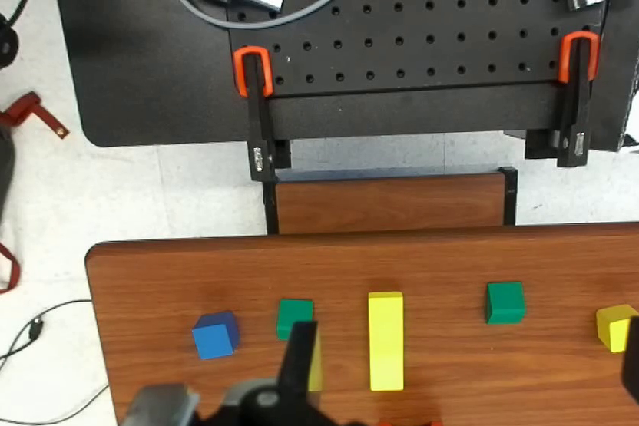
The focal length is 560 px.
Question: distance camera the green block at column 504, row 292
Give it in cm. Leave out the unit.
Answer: 48.6

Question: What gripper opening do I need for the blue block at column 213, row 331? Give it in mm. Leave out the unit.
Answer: 36

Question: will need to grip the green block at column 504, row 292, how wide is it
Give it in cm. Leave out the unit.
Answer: 3.3

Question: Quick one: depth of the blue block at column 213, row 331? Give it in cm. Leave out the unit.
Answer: 47.3

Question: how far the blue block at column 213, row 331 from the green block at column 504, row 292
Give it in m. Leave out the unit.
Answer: 0.249

